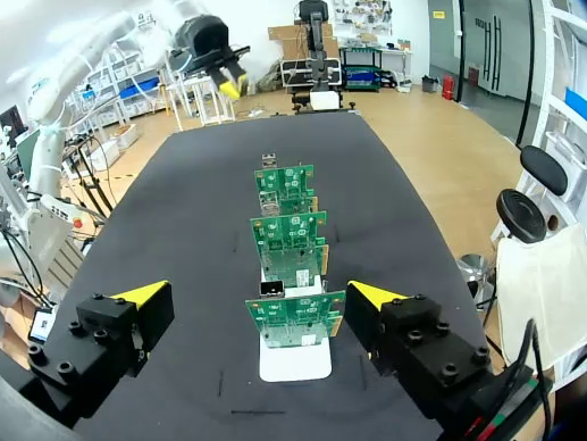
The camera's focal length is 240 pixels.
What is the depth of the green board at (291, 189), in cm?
27.8
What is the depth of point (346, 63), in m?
3.327
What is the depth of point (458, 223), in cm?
120.1
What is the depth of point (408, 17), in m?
2.739
